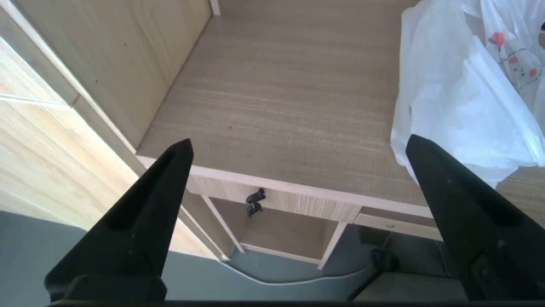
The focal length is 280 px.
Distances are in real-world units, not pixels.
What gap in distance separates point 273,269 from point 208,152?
2.136 ft

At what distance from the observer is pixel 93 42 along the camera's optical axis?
0.27 metres

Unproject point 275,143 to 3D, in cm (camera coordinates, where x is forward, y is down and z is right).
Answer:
(35.5, -1.7, 0.4)

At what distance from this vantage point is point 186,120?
0.38 metres

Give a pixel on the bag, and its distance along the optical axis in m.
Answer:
[464,94], 0.246 m

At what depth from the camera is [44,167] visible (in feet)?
1.36

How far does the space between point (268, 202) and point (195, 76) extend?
21.9 centimetres

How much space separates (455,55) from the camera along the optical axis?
26.6 cm

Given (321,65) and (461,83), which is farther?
(321,65)

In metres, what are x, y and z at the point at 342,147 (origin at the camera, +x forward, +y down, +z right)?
(0.347, -0.012, 0.088)

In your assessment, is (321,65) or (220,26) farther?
(220,26)

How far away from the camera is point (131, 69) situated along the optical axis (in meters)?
0.33

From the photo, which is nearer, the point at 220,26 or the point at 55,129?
the point at 55,129

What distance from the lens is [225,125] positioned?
37.2 cm

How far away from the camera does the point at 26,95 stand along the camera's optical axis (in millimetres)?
259

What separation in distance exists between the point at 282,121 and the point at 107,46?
0.21 meters

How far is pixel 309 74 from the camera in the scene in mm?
409

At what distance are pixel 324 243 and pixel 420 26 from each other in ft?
1.96
